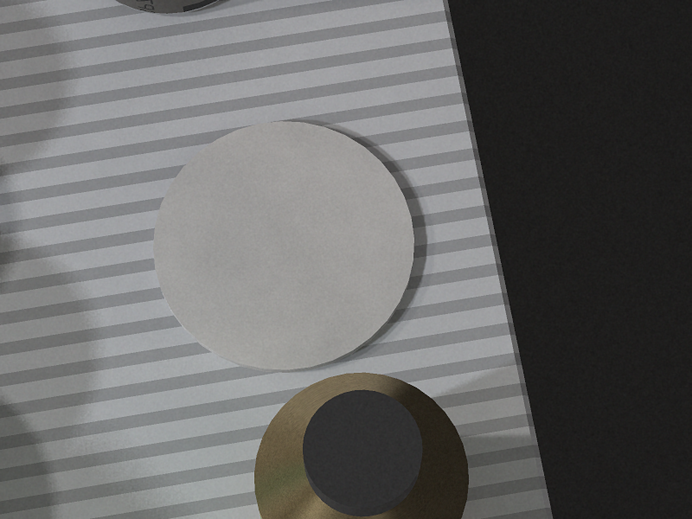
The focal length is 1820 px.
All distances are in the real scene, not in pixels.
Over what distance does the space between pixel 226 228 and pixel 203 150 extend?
0.029 m

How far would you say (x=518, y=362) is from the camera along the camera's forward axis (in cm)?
59.3

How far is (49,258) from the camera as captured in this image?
60.3 centimetres

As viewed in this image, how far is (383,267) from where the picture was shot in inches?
23.52

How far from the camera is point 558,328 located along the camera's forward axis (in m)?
1.405

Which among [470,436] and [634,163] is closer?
[470,436]

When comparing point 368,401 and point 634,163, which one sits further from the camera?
point 634,163

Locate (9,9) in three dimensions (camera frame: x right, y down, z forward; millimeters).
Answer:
(-116, -87, 630)

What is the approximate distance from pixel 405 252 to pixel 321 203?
0.106ft

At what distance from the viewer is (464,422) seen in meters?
0.586

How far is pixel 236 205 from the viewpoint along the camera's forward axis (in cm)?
60.4

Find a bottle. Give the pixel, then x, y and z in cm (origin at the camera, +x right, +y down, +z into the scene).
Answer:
(361, 454), at (0.4, 4.9, 45.4)

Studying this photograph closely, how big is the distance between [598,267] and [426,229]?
0.832m

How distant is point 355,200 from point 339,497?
17.2cm

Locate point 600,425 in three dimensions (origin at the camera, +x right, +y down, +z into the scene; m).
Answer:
(0.193, 0.126, 1.382)

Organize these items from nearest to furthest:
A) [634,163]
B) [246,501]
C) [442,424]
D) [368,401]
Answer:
[368,401], [442,424], [246,501], [634,163]

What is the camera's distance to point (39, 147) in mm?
614

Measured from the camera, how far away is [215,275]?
597 mm
